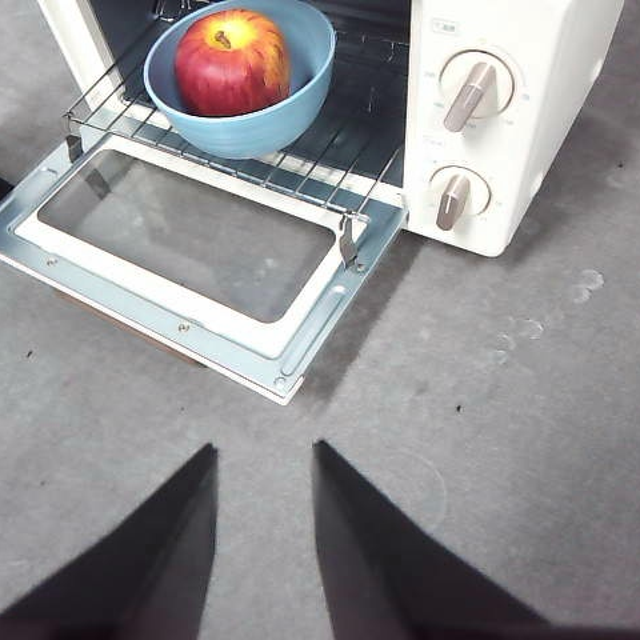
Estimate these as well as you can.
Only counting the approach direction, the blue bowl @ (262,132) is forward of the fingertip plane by 272mm.
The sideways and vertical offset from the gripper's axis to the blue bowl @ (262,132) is 1mm left and 45mm up.
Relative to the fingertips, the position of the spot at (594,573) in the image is lower.
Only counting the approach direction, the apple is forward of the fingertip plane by 281mm.
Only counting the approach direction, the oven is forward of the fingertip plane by 343mm.
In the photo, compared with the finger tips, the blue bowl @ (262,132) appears higher.
